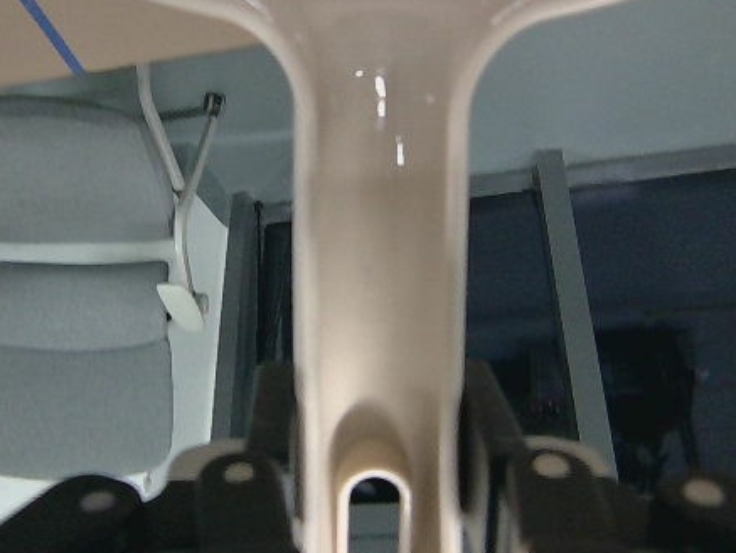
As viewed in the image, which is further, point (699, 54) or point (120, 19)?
point (699, 54)

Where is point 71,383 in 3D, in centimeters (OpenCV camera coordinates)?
(-52.6, 19.0, 136.6)

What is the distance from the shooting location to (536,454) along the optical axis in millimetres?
112

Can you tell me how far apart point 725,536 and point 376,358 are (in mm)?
62

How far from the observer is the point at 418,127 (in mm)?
139

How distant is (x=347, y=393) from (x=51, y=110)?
1.080 metres

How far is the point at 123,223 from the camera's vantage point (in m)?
1.308

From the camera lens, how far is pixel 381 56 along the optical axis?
140mm

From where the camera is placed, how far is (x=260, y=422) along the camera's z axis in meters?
0.125

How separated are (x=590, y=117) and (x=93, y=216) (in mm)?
1041

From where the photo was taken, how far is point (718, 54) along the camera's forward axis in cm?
152.0

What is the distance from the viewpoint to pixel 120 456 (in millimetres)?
1335

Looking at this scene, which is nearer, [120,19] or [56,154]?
[120,19]

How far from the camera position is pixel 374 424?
0.473 feet

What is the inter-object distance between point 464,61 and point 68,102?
1.083 m

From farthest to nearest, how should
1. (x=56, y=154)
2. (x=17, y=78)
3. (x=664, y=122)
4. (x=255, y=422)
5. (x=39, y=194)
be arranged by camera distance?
1. (x=664, y=122)
2. (x=39, y=194)
3. (x=56, y=154)
4. (x=17, y=78)
5. (x=255, y=422)

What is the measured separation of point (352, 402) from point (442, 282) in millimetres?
27

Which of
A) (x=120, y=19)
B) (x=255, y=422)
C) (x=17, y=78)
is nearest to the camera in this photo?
(x=255, y=422)

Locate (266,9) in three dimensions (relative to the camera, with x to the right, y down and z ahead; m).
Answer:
(-0.019, -0.049, 0.141)

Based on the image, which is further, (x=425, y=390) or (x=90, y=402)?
(x=90, y=402)

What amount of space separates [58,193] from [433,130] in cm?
121.4

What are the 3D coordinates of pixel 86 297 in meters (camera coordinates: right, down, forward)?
(-0.497, 0.038, 1.353)

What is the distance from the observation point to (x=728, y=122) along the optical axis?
170.7 cm
